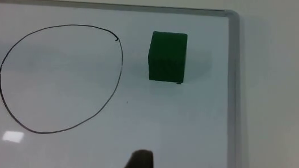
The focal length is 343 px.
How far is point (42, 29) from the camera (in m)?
0.56
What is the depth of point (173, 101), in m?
0.46
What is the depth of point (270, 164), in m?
0.41
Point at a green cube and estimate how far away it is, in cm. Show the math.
Location: (168, 56)
Edge pixels: (164, 80), (169, 32)
Span in pixels = √((169 − 164)² + (80 − 32)²) = 48 px
Real span ≈ 6.7 cm
Distance from the camera = focal length × real span / span in pixels = 343 × 6.7 / 48 = 47.9 cm
